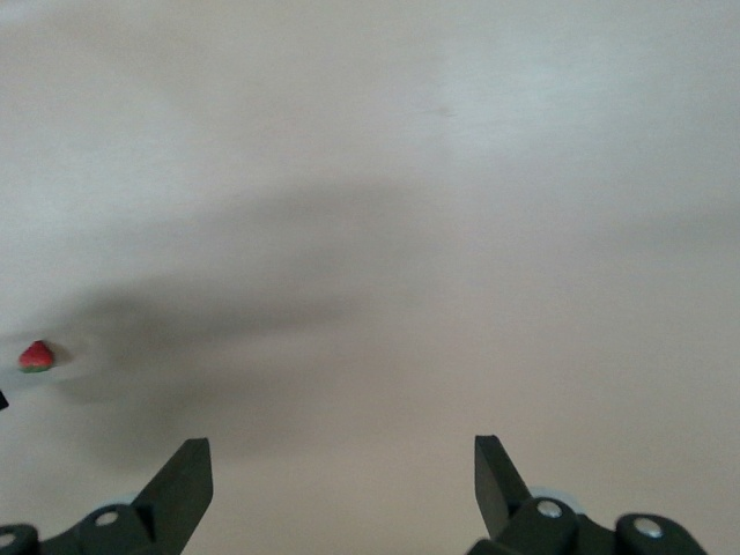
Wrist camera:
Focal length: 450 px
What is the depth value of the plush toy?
I don't see any plush toy in this image.

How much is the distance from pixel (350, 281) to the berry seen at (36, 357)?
About 38.9 cm.

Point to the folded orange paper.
This image doesn't seem to have a folded orange paper in it.

